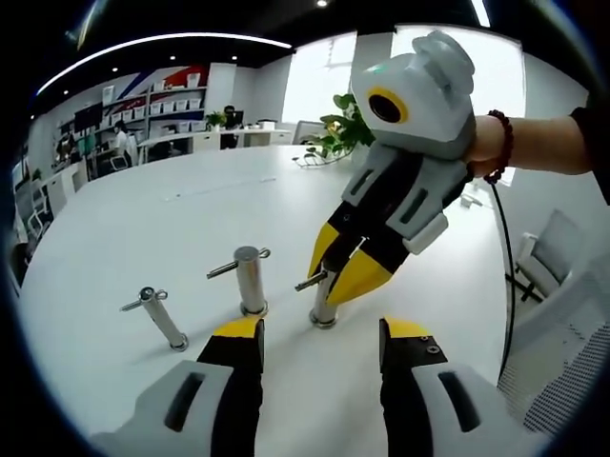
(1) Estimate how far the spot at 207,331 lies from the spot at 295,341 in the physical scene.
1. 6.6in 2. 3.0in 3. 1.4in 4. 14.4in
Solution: 2.
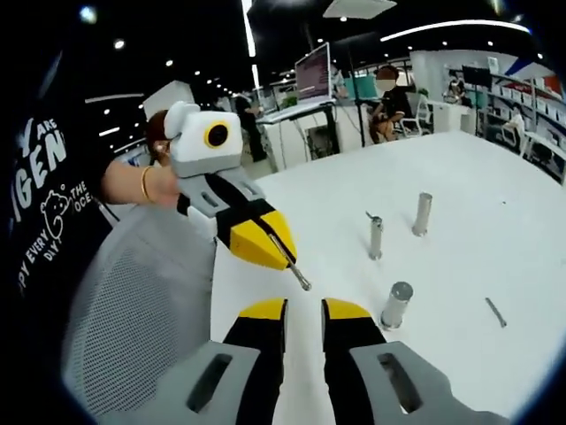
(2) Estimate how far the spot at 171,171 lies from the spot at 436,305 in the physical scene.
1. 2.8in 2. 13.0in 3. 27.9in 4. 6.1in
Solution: 2.
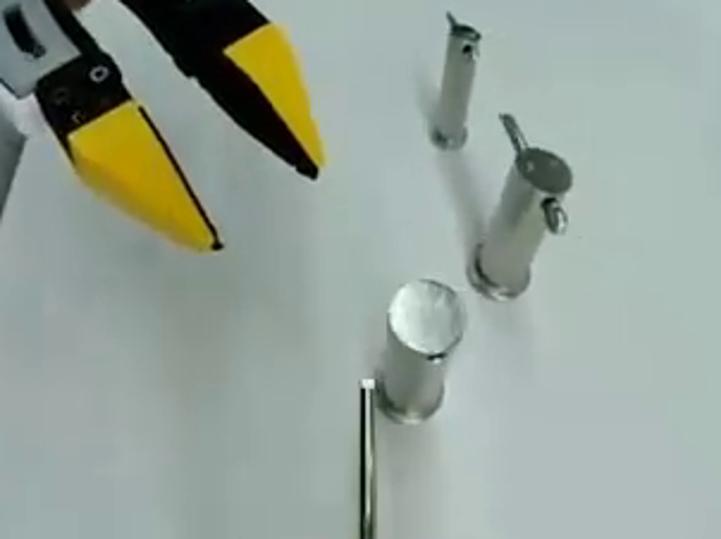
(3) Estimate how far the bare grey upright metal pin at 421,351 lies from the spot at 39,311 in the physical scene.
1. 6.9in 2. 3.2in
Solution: 1.
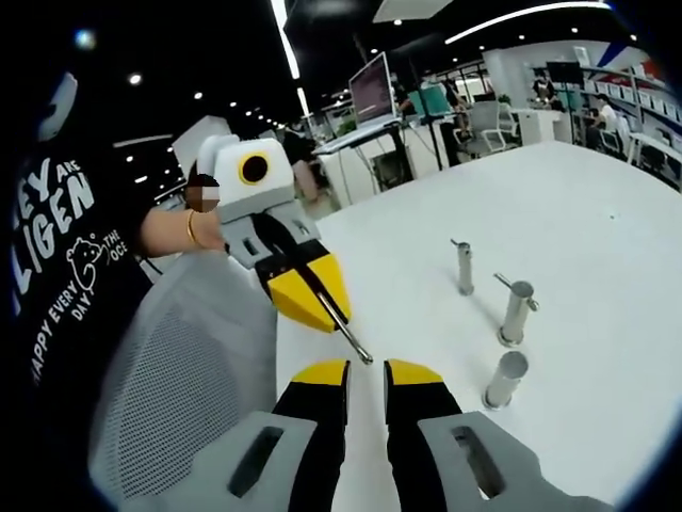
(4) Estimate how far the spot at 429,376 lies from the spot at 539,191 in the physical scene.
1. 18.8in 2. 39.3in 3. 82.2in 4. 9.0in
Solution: 1.
